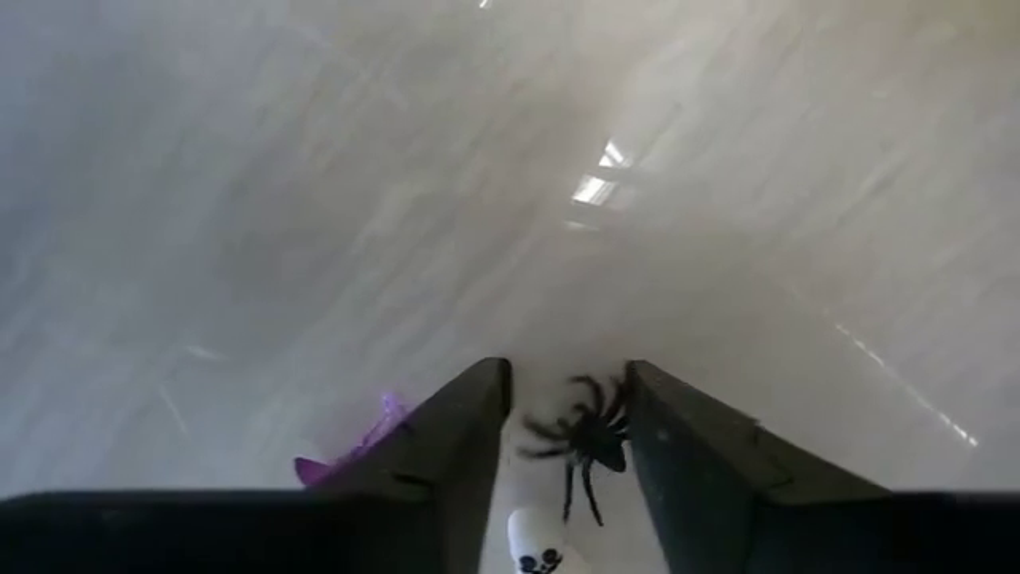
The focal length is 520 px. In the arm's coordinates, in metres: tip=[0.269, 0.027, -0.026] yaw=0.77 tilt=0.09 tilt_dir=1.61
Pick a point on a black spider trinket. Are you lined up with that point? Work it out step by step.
Black spider trinket: at (582, 439)
Where the gripper would land: (562, 382)
Offset right in the picture ≈ 0.001 m
Offset up in the picture ≈ -0.002 m
Picture right, in the arm's axes = (cos(yaw), sin(yaw)) = (cos(0.77), sin(0.77)) = (0.718, 0.696)
Picture up, in the arm's axes = (-sin(yaw), cos(yaw)) = (-0.696, 0.718)
Move = offset right × picture right + offset up × picture up = 0.001 × (0.718, 0.696) + (-0.002) × (-0.696, 0.718) = (0.002, -0.001) m
Target = tip + move = (0.269, 0.027) + (0.002, -0.001) = (0.271, 0.026) m
Distance to move = √(0.002² + (-0.001)²) = 0.002 m
Lined up (within 0.02 m)? 0.002 < 0.02, so yes
